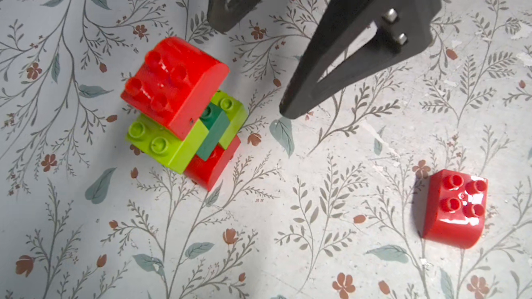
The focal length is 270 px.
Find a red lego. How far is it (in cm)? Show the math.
Pixel: (455, 210)
Endpoints: (451, 245), (460, 172)
Span in the image = √((460 − 451)² + (245 − 172)²) = 74 px
Actual span ≈ 4.9 cm
Depth = focal length × actual span ÷ span in the image = 270 × 4.9 ÷ 74 = 17.9 cm
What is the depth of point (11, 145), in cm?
24.4
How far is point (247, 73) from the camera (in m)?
0.24
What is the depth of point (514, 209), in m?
0.21
